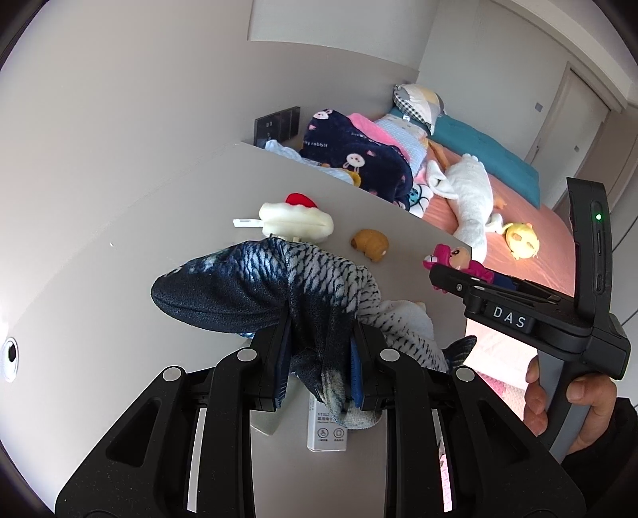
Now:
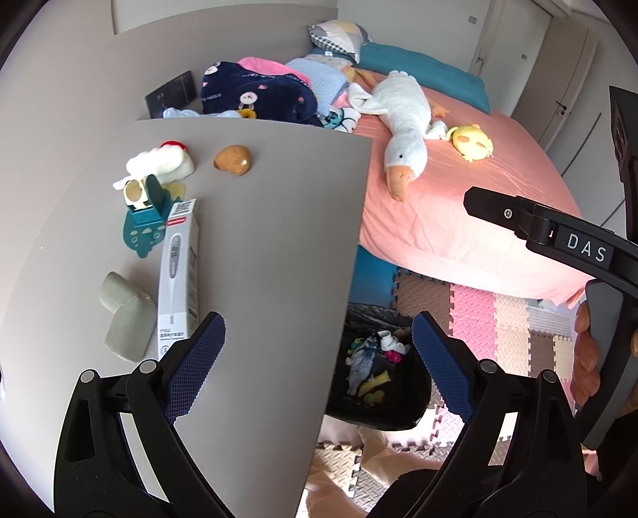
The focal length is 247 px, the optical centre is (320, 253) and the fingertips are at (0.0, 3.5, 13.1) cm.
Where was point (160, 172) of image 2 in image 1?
[305, 235]
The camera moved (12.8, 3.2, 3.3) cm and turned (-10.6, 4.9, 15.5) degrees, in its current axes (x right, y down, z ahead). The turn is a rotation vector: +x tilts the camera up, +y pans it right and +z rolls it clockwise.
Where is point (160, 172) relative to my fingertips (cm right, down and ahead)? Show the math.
Same point in image 1: (305, 235)
Lens distortion: too large to triangulate
Depth ≈ 22.2 cm
Right of the camera ≈ -17.9 cm
Down from the camera ≈ -9.1 cm
From the fingertips = (right, down, depth) - fingertips = (-17.9, -9.1, 22.2) - (0.0, 3.5, 13.1) = (-17.9, -12.6, 9.1) cm
Between the fingers? no
